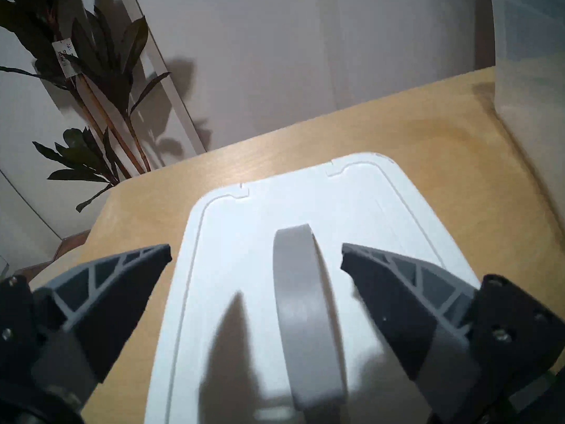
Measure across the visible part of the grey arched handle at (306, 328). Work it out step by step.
True span ≈ 2.6 cm
Edges: (279, 333), (336, 323)
Span in pixels = √((336 - 279)² + (333 - 323)²) = 58 px
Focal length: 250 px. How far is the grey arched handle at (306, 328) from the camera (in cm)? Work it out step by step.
Depth = focal length × true span / span in pixels = 250 × 2.6 / 58 = 11.2 cm
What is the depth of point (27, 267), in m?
1.630
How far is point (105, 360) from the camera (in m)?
0.064
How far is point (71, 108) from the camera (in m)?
1.092
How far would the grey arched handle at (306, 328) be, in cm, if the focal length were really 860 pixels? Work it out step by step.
Depth = focal length × true span / span in pixels = 860 × 2.6 / 58 = 38.6 cm
